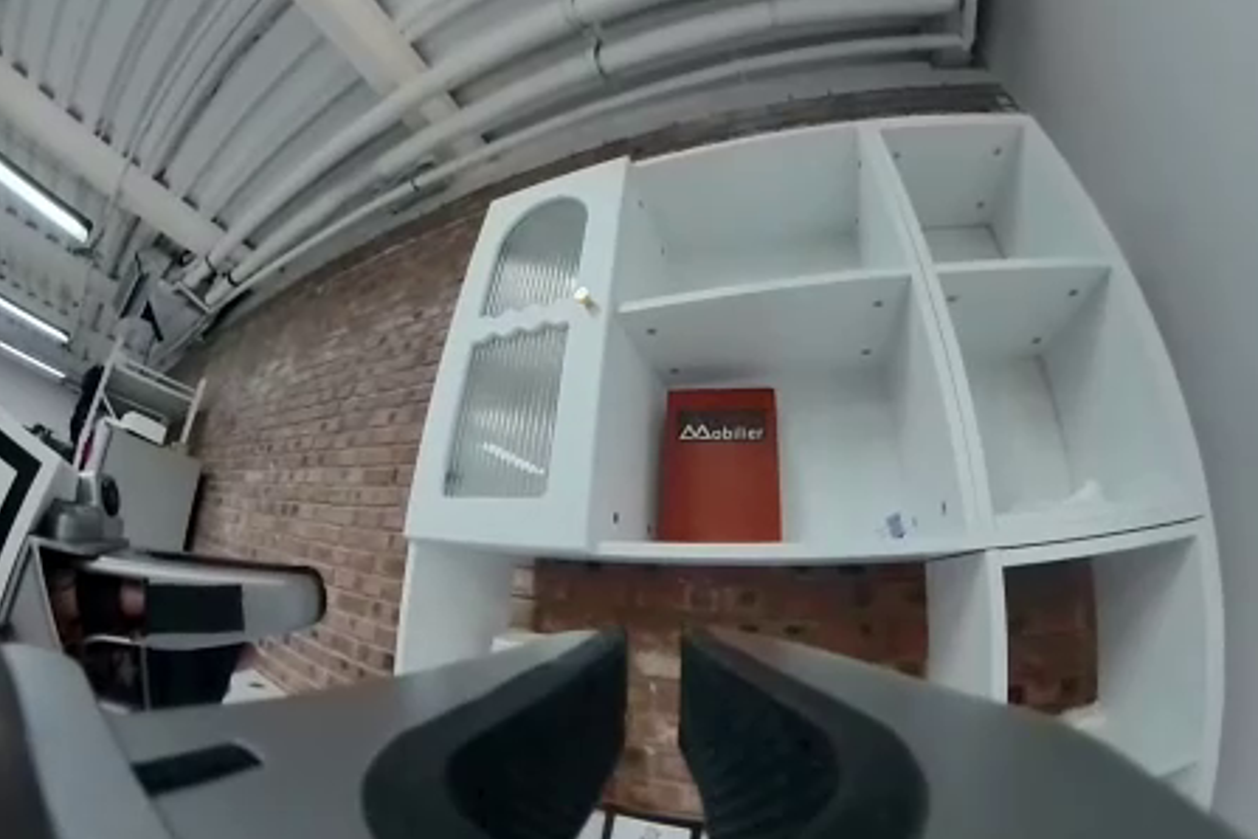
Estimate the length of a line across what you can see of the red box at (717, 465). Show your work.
Actual span: about 17.0 cm
Edge pixels: (662, 465), (778, 465)
Span in the image = 778 - 662 = 116 px
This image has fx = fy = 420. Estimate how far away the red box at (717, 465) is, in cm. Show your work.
Distance from the camera = focal length * actual span / span in the image = 420 * 17.0 / 116 = 61.6 cm
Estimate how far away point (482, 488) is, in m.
0.529
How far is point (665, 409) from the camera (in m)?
0.717
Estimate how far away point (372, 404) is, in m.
1.188
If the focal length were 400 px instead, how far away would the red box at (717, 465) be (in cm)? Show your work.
Distance from the camera = focal length * actual span / span in the image = 400 * 17.0 / 116 = 58.6 cm
